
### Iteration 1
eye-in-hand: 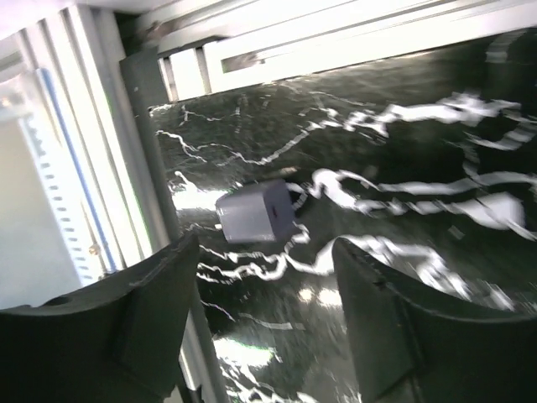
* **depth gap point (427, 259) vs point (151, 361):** 6.9 cm
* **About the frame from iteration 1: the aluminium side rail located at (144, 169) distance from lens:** 25.1 cm
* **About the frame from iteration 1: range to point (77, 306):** 6.7 cm

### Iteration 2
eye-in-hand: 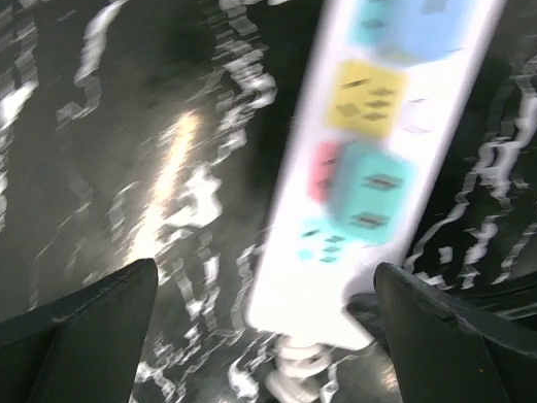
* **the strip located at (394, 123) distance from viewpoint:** 21.1 cm
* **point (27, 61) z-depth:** 23.8 cm

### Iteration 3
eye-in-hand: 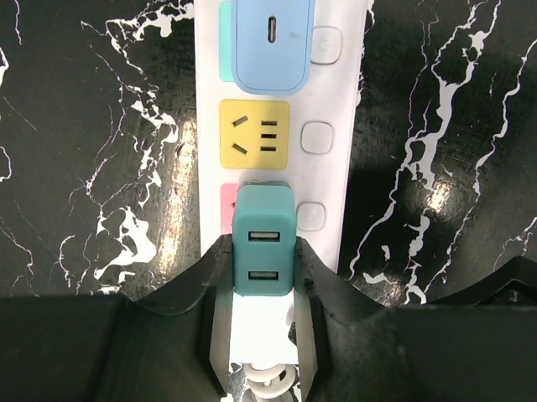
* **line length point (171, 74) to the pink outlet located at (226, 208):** 8.1 cm
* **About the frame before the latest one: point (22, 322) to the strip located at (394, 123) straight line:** 18.6 cm
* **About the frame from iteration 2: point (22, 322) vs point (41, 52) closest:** point (22, 322)
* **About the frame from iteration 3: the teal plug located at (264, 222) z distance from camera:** 12.7 cm
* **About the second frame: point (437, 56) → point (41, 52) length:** 21.6 cm
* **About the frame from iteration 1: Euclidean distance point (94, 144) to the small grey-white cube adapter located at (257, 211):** 16.9 cm
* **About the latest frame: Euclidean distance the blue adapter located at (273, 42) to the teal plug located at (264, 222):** 6.9 cm
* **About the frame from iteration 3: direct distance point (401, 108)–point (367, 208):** 6.2 cm
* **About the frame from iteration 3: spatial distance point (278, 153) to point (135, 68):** 9.5 cm
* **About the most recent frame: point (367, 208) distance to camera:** 20.6 cm
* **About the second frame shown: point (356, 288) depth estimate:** 23.5 cm
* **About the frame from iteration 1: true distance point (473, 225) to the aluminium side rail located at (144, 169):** 21.9 cm
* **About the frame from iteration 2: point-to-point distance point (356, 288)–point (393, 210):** 7.5 cm
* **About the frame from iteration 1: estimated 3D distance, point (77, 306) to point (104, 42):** 22.9 cm
